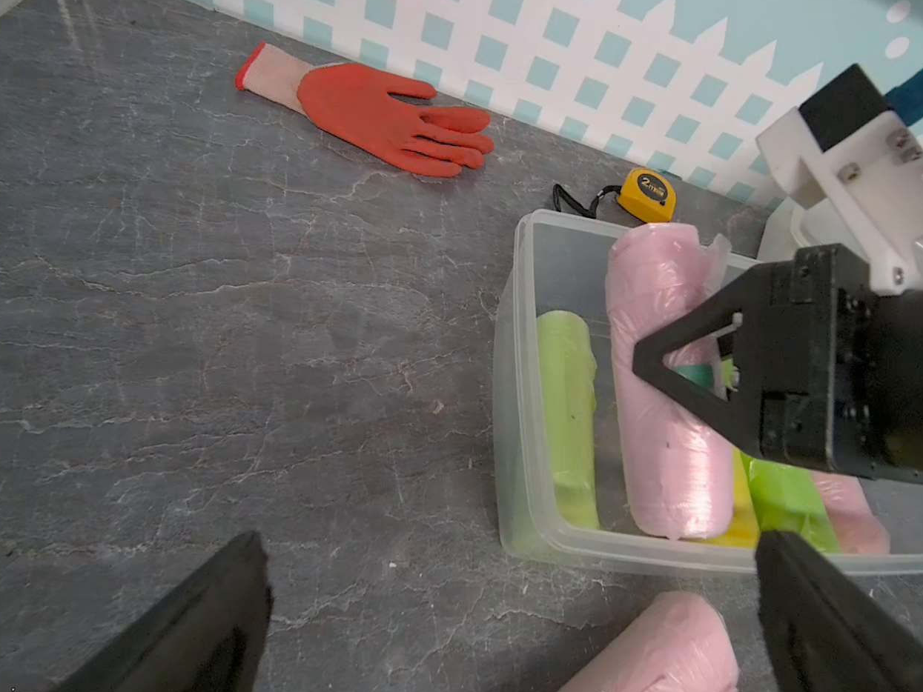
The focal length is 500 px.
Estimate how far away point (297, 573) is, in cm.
25.5
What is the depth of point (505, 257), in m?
0.430
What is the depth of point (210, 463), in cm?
26.9
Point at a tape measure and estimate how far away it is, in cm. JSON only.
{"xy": [645, 194], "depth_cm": 51.1}
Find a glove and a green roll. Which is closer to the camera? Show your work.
Glove: at (428, 141), depth: about 46.2 cm
Green roll: at (566, 355), depth: about 32.6 cm
Depths: 32.6 < 46.2
Answer: green roll
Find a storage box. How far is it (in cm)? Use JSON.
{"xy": [561, 244], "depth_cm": 34.6}
